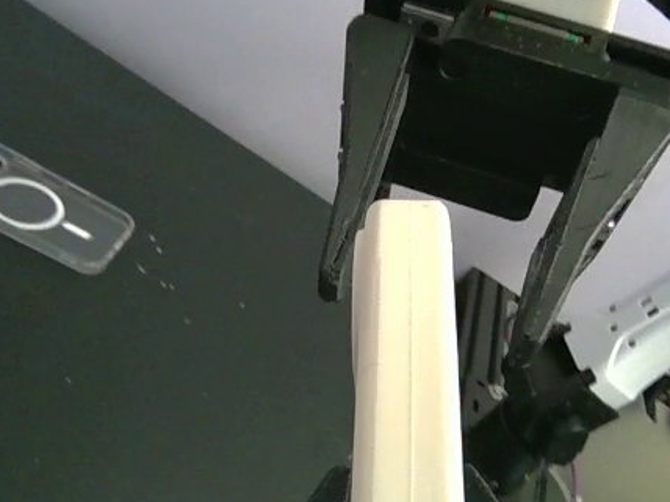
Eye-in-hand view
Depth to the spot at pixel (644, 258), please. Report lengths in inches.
The depth of the spot at pixel (644, 258) is 28.8 inches.

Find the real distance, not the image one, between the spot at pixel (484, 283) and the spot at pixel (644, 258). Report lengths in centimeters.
Going straight from the spot at pixel (484, 283) to the spot at pixel (644, 258) covers 20.1 centimeters.

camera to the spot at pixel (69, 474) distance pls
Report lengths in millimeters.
The camera is separated from the spot at pixel (69, 474) by 368 millimeters.

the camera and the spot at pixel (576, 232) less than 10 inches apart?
yes

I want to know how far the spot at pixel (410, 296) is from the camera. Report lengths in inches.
Looking through the camera, the spot at pixel (410, 296) is about 3.0 inches away.

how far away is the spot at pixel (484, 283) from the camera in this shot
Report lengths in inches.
From the viewpoint of this photo, the spot at pixel (484, 283) is 30.5 inches away.

